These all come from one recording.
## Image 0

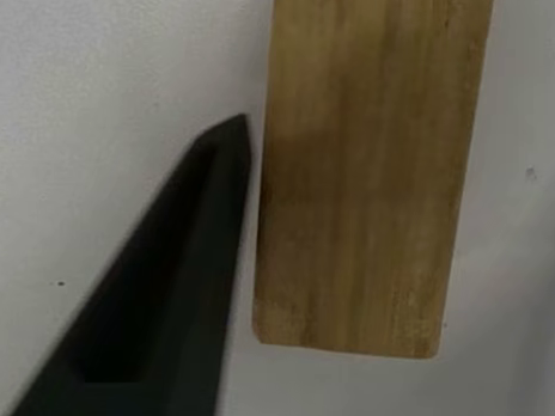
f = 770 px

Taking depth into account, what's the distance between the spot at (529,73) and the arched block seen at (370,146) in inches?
1.6 in or so.
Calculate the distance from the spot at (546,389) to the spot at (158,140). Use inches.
About 3.6 in.
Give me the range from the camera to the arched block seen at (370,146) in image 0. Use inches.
Roughly 4.2 in.
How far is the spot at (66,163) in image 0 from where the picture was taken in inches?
About 5.8 in from the camera.
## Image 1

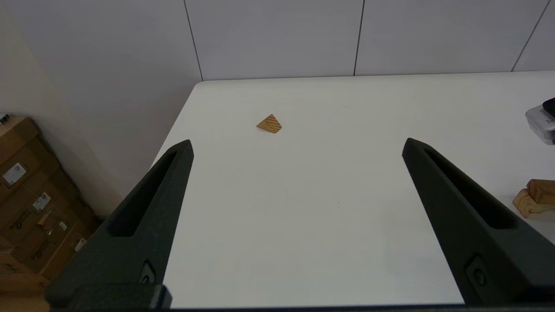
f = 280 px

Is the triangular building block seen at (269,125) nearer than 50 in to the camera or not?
Yes
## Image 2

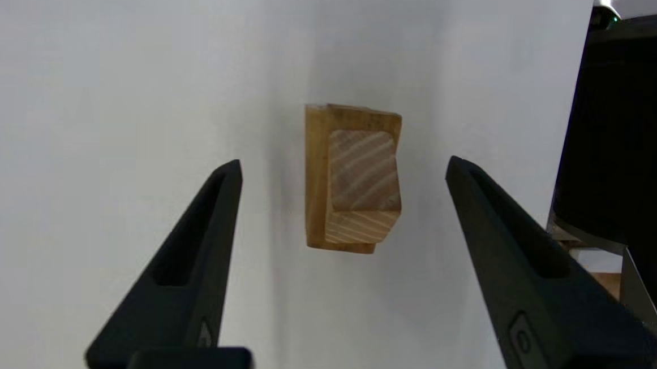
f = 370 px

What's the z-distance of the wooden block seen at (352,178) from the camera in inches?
It's roughly 4.8 in from the lens.
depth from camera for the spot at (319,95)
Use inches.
7.0 in, roughly.
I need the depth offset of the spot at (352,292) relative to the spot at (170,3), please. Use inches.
I'd say 2.0 in.
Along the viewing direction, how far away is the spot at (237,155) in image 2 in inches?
The depth is 7.2 in.
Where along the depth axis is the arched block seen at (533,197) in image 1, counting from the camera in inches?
Estimated at 14.2 in.
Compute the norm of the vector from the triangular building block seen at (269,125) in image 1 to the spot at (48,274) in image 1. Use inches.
Looks like 41.0 in.
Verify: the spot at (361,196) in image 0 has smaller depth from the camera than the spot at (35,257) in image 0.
Yes
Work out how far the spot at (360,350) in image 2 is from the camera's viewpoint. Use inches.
The camera is 8.9 in from the spot at (360,350) in image 2.
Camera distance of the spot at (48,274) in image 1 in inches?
That's 39.2 in.
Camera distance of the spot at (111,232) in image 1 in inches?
About 2.9 in from the camera.
